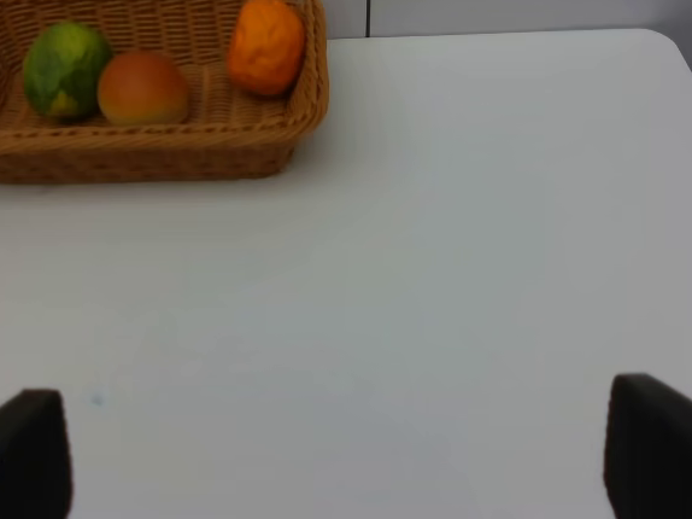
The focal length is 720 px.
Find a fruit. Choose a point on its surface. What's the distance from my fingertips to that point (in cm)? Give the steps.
Where the fingertips would meet: at (339, 421), depth ≈ 12.0 cm
Fruit: at (269, 35), depth ≈ 54.5 cm
Ahead = object depth - fingertip depth = 54.5 - 12.0 = 42.5 cm
Right of the fingertips ≈ -3.6 cm
Down from the fingertips ≈ -17.9 cm
Distance = √(ahead² + right² + down²) = √(42.5² + (-3.6)² + (-17.9)²) = 46.3 cm
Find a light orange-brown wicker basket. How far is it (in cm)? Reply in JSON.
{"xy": [236, 133], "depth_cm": 48.2}
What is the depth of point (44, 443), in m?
0.11
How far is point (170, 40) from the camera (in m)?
0.62
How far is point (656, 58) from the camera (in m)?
0.63
